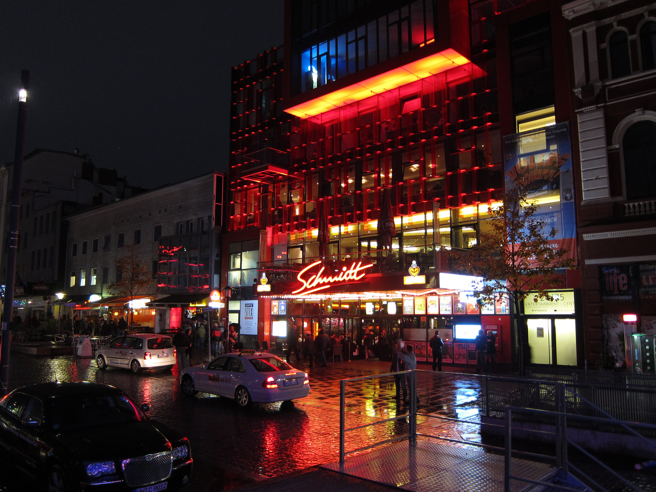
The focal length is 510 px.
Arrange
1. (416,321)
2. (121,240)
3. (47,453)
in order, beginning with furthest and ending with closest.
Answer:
1. (121,240)
2. (416,321)
3. (47,453)

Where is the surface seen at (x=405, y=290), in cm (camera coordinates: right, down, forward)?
(342, 198, 2261)

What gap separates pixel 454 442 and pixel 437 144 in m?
19.9

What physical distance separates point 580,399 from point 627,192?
12826 mm

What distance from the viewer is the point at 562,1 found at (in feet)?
73.6

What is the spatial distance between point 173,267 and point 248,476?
3504 centimetres

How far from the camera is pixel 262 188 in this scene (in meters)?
36.9

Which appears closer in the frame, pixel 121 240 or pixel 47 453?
pixel 47 453

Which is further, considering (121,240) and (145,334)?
(121,240)

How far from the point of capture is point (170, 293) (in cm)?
4125

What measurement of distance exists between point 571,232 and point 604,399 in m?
12.6

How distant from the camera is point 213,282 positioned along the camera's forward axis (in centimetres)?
3891

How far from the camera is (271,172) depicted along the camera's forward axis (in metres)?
34.4

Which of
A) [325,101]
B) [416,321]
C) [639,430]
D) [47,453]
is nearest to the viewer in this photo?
[47,453]

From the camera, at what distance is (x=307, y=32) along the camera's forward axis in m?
34.1

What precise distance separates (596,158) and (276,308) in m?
22.0

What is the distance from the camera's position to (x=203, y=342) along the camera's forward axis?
3419 cm

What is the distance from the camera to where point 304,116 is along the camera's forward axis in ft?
114

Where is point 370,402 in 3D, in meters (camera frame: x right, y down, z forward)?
(1.23, 4.57, 14.95)

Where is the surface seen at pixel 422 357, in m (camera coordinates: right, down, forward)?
(4.84, 5.70, 26.17)

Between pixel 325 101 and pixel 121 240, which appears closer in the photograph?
pixel 325 101

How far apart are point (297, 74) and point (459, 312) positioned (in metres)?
19.2

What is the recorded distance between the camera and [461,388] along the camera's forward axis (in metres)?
17.8
